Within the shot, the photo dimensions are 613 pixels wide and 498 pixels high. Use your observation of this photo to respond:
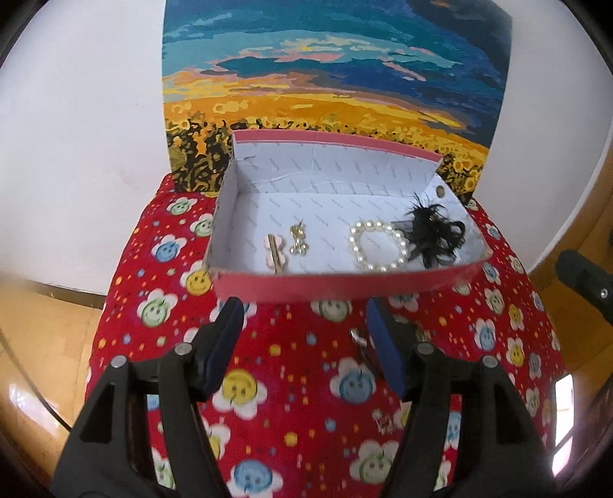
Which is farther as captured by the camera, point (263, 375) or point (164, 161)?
point (164, 161)

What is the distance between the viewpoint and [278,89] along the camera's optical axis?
0.740 feet

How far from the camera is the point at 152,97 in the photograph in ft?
0.77

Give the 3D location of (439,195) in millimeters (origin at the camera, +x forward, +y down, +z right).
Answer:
(290, -69, 194)

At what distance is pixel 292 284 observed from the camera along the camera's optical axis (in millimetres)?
172

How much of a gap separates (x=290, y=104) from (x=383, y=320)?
9.78 inches

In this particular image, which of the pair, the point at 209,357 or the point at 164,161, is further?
the point at 164,161

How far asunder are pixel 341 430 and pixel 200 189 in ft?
1.04

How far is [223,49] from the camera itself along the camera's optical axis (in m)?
0.18

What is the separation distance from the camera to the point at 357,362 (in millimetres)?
168

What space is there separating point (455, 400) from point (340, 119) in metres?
0.33

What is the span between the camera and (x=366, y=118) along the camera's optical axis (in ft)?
0.84

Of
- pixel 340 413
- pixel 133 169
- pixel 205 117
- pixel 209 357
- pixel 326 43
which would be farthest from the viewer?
pixel 133 169

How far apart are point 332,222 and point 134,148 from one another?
33.3 centimetres

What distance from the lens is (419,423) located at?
43 millimetres

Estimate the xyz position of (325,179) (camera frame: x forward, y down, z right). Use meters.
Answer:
(0.302, -0.085, 0.029)

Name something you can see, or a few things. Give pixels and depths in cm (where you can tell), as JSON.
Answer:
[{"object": "pink hair clip", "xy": [274, 253], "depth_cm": 22.2}, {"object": "red smiley-flower cloth", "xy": [291, 402], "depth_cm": 14.3}, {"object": "pearl bracelet", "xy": [377, 247]}]

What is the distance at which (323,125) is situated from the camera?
0.26 meters
